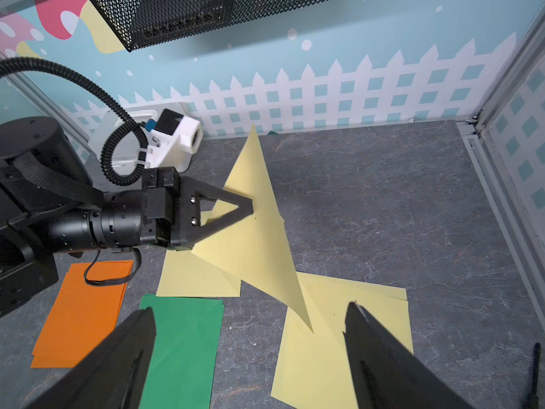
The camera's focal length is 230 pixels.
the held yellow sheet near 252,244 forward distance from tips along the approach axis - 5.3 in
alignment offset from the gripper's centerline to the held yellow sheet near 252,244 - Right: 0.2 in, down: 2.5 in
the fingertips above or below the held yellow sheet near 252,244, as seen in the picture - Below
